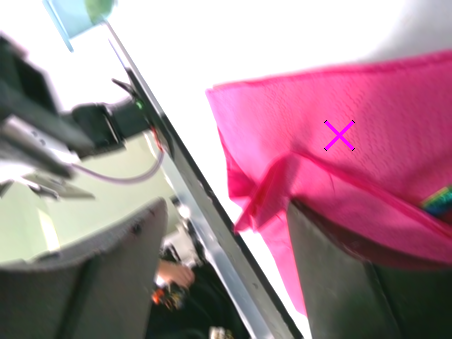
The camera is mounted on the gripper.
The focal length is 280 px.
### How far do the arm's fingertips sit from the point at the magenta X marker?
7.4 centimeters

